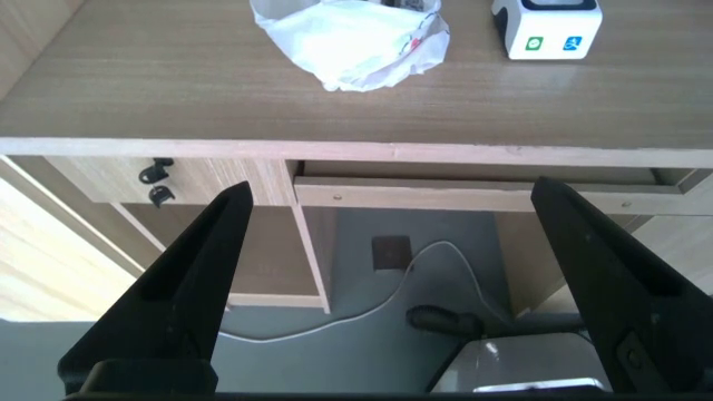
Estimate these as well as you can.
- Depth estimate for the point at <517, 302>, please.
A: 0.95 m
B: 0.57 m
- A
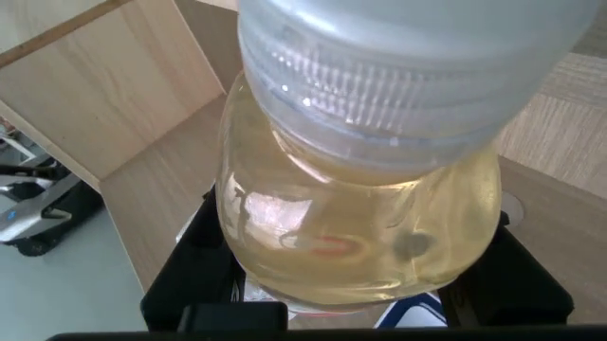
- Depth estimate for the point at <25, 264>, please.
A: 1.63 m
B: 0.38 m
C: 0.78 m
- A
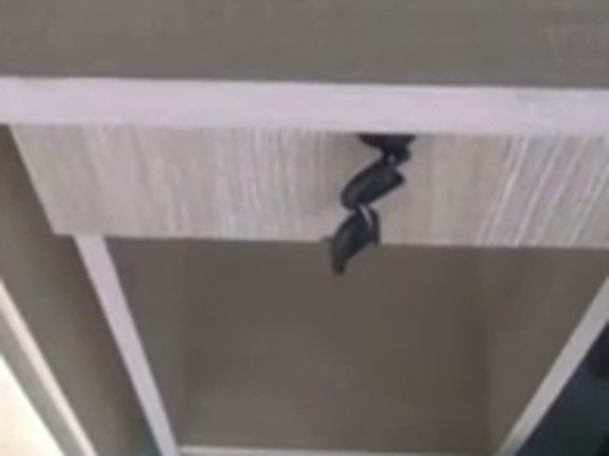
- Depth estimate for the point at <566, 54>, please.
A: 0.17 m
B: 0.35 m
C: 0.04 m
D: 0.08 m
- B
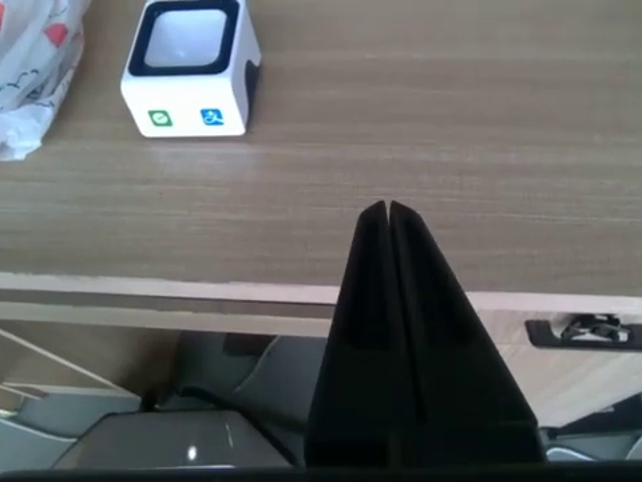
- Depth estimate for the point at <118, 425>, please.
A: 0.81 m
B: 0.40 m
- A
